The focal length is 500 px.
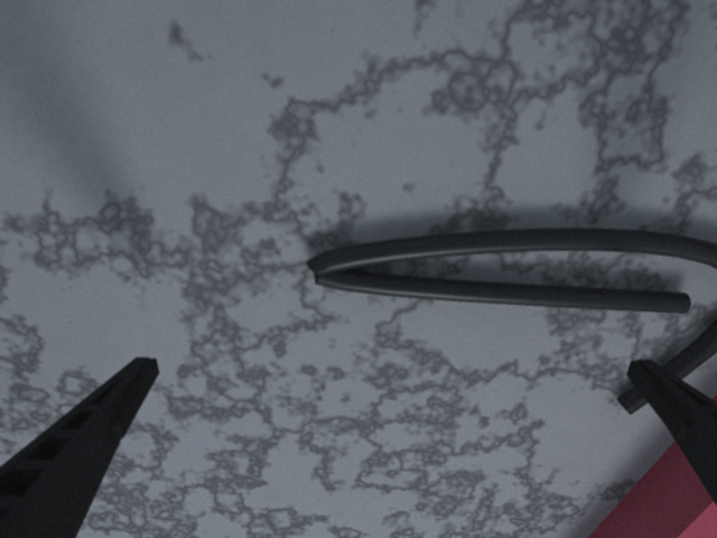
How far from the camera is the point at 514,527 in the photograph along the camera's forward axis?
0.170 metres

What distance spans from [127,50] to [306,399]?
0.098 metres

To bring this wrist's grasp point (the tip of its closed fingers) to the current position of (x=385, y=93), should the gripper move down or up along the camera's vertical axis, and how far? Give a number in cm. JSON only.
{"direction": "up", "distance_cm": 6.0}

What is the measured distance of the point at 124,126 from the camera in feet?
0.360

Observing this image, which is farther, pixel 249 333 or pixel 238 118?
pixel 249 333

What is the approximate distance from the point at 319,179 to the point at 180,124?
33mm

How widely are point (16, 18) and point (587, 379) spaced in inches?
6.46

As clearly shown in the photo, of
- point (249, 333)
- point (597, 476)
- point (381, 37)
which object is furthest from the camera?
point (597, 476)

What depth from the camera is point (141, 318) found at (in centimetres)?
13.1

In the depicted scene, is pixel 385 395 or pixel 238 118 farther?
pixel 385 395

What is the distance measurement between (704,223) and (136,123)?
0.137m

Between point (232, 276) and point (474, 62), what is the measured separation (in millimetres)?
76

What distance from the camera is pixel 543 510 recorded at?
0.549ft

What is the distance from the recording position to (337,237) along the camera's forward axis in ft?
0.402

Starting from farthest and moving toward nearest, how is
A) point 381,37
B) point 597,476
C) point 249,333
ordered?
point 597,476, point 249,333, point 381,37

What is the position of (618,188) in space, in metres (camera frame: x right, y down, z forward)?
(0.062, -0.019, 0.119)

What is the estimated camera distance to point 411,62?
10.6cm

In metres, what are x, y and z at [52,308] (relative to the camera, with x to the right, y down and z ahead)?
(-0.079, 0.010, 0.129)

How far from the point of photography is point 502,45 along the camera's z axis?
0.105 metres

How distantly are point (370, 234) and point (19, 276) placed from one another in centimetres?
8.8

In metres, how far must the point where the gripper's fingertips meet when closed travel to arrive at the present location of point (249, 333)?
0.043

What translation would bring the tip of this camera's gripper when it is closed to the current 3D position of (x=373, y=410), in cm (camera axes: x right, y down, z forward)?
(-0.4, 1.9, 3.2)

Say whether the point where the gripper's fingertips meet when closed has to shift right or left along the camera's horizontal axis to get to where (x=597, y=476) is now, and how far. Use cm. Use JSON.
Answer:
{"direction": "right", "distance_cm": 6.9}

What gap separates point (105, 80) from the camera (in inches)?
4.15

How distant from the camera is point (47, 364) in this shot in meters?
0.136

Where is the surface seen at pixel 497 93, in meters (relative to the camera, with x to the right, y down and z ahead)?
(0.031, -0.038, 0.109)

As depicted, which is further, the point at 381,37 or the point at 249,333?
the point at 249,333
